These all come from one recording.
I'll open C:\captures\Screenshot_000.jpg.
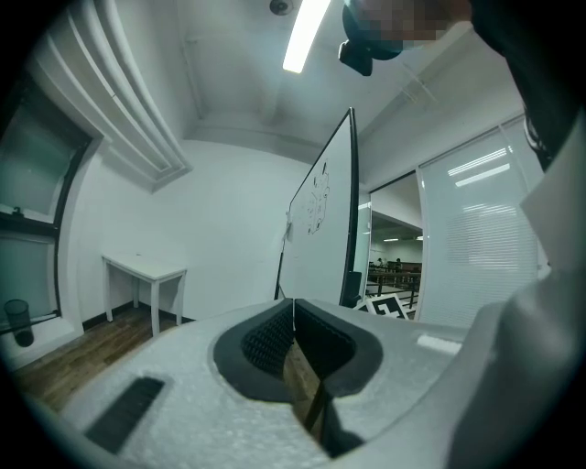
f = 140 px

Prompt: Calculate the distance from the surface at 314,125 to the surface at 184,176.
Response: 2.38 m.

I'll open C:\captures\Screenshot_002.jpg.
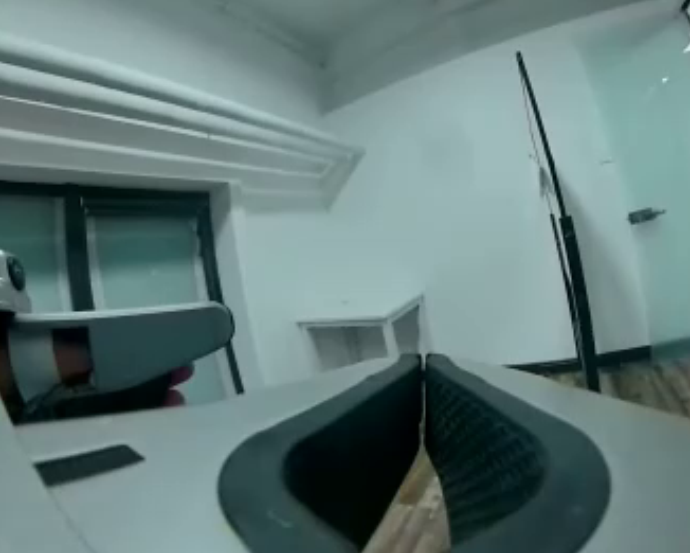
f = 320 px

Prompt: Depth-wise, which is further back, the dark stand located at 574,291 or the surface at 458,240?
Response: The surface at 458,240.

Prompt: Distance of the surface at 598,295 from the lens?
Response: 1.78 m.

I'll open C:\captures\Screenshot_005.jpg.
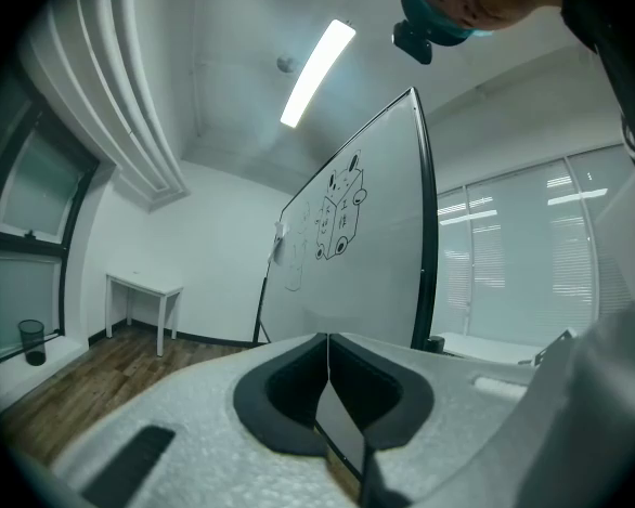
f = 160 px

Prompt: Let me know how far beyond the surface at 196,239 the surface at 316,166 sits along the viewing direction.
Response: 1.01 m.

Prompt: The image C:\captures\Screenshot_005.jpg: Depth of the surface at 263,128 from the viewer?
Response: 2.31 m.

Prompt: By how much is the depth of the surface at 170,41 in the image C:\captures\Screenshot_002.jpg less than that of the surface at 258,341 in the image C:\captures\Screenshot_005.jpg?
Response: 0.60 m.

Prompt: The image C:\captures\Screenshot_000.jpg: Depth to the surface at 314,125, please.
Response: 2.24 m.

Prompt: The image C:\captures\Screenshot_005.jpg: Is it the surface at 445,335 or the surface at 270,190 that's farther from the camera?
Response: The surface at 270,190.

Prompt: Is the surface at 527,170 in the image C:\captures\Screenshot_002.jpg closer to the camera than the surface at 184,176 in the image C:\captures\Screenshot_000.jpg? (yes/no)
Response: No.

